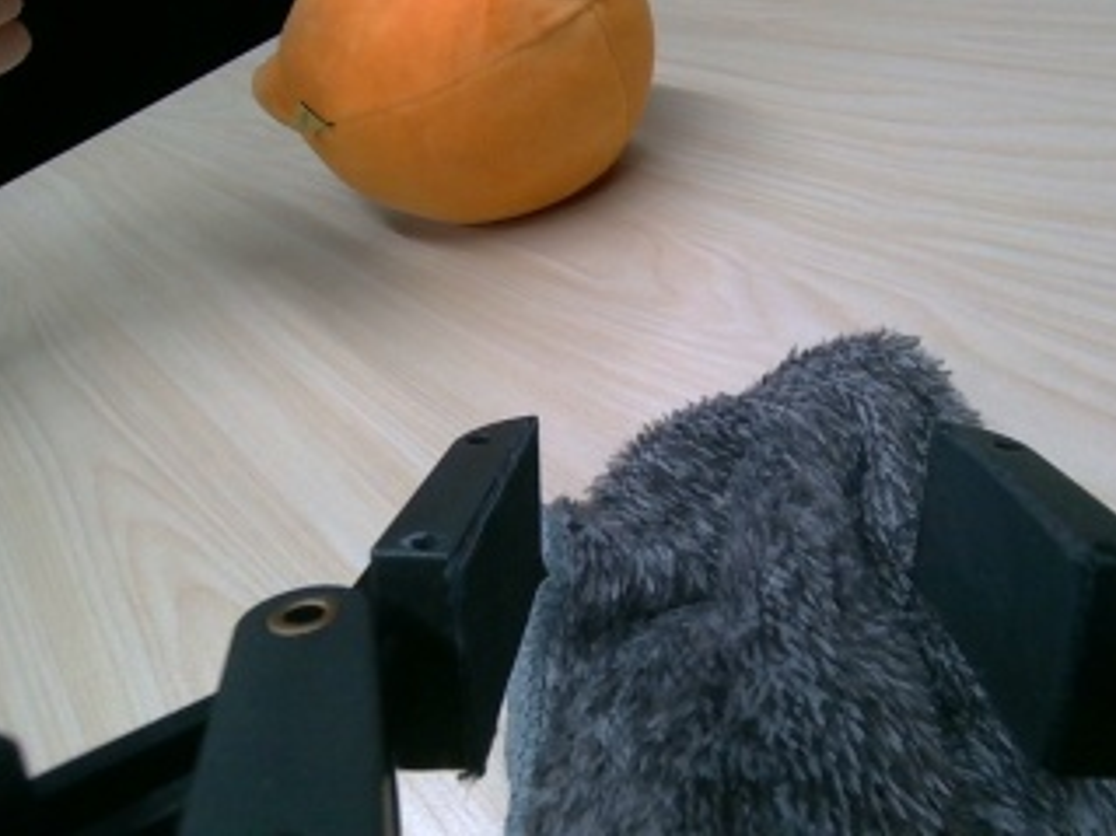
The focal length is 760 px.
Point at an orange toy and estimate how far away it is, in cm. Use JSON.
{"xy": [463, 99], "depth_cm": 25.2}
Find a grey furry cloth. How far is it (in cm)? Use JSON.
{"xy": [746, 697], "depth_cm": 10.7}
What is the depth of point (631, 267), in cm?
26.8
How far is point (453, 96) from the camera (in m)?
0.25
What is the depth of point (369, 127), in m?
0.26
